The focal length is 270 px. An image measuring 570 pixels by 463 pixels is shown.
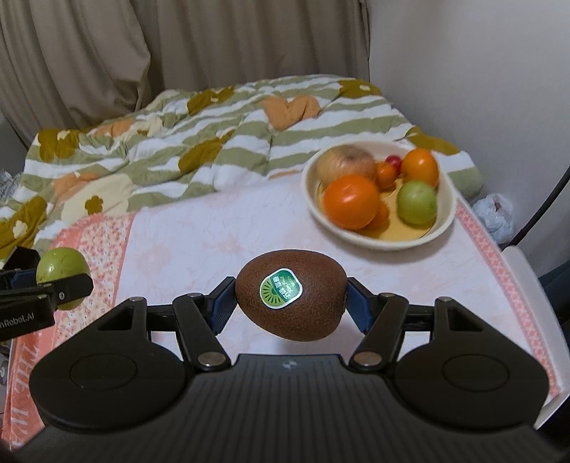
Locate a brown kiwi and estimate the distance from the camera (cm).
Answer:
(291, 299), 11.5 cm

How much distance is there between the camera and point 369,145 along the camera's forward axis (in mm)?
375

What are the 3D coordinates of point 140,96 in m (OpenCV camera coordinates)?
(-0.749, -0.633, 1.085)

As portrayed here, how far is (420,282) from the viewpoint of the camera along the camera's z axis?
254mm

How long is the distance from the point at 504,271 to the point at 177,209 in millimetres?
437

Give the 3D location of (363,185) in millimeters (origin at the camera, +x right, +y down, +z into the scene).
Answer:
(74, -36, 256)

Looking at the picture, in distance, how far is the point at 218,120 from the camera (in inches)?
35.21

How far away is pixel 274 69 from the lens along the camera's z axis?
1.25m

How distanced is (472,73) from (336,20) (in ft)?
2.73

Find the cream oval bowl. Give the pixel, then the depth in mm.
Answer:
(447, 221), 262 mm

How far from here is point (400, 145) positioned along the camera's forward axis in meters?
0.36

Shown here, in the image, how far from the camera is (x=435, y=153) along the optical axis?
0.53 meters

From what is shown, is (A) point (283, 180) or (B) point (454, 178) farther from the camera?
(B) point (454, 178)

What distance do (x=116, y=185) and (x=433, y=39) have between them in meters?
1.16

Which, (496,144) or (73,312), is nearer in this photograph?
(73,312)

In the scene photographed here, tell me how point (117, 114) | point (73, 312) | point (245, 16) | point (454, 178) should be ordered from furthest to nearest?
1. point (117, 114)
2. point (245, 16)
3. point (454, 178)
4. point (73, 312)

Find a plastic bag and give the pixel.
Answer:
(496, 214)

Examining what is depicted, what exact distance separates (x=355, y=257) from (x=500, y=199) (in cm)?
67.3

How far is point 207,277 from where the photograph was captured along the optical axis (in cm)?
28.3

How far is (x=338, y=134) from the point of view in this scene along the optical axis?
30.89 inches

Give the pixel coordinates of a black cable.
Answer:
(543, 208)

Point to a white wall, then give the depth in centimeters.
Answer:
(481, 71), 54.0 centimeters
